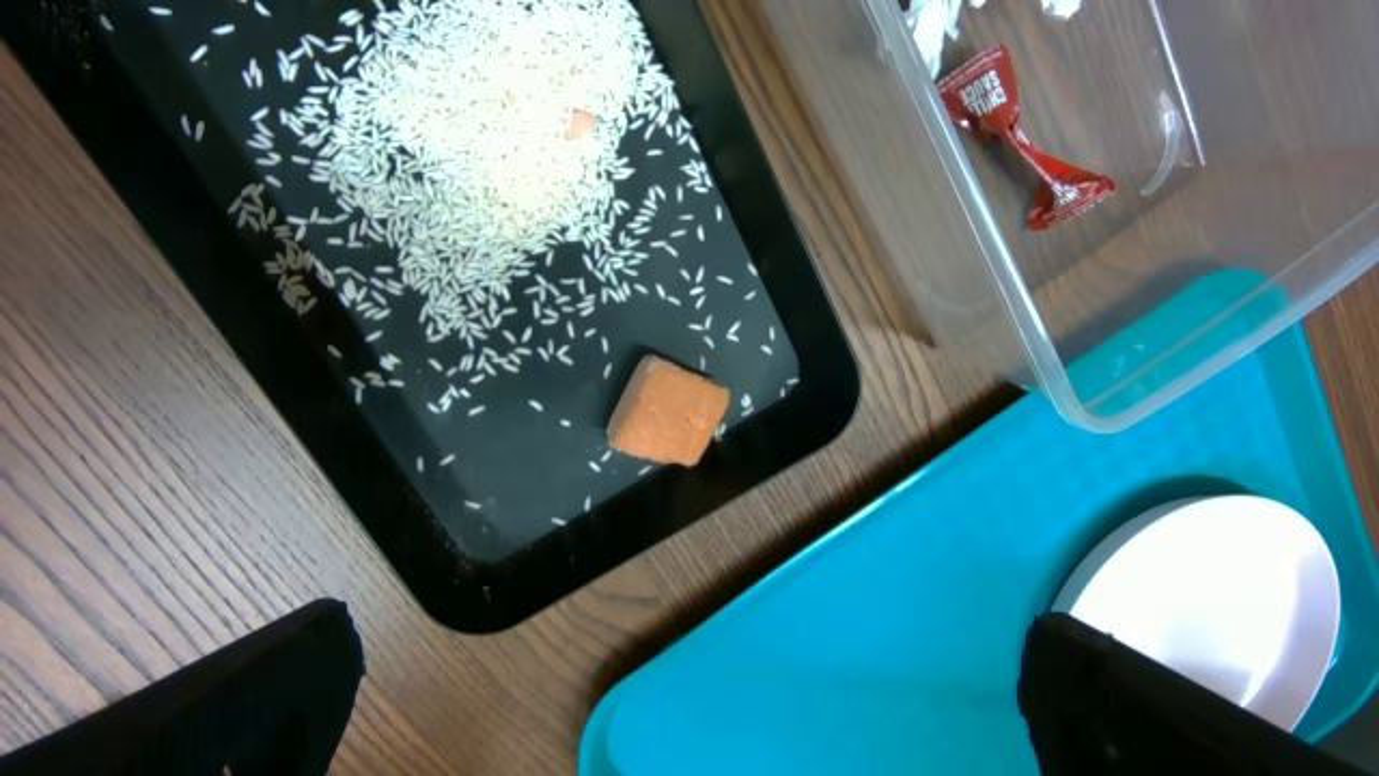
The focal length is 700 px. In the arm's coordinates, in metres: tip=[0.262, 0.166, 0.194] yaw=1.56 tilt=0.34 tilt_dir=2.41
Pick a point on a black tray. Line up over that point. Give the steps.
Black tray: pixel (490, 537)
Spot straight below the gripper: (578, 376)
Offset right in the image ≈ -0.038 m
Offset up in the image ≈ -0.068 m
Image right, in the arm's axes = (cos(yaw), sin(yaw)) = (cos(1.56), sin(1.56)) = (0.011, 1.000)
Image up, in the arm's axes = (-sin(yaw), cos(yaw)) = (-1.000, 0.011)
Move = offset right * image right + offset up * image up = -0.038 * (0.011, 1.000) + (-0.068) * (-1.000, 0.011) = (0.068, -0.039) m
Target = tip + move = (0.262, 0.166) + (0.068, -0.039) = (0.330, 0.127) m
Distance to move = sqrt(0.068^2 + (-0.039)^2) = 0.078 m
Lined up before the move (within 0.02 m)? 0.078 >= 0.02, so no
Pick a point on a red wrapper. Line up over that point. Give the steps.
Red wrapper: pixel (979, 89)
Spot straight below the gripper: (578, 376)
Offset right in the image ≈ 0.159 m
Offset up in the image ≈ 0.116 m
Image right, in the arm's axes = (cos(yaw), sin(yaw)) = (cos(1.56), sin(1.56)) = (0.011, 1.000)
Image up, in the arm's axes = (-sin(yaw), cos(yaw)) = (-1.000, 0.011)
Move = offset right * image right + offset up * image up = 0.159 * (0.011, 1.000) + 0.116 * (-1.000, 0.011) = (-0.114, 0.160) m
Target = tip + move = (0.262, 0.166) + (-0.114, 0.160) = (0.148, 0.326) m
Distance to move = sqrt((-0.114)^2 + 0.160^2) = 0.196 m
Lined up before the move (within 0.02 m)? 0.196 >= 0.02, so no
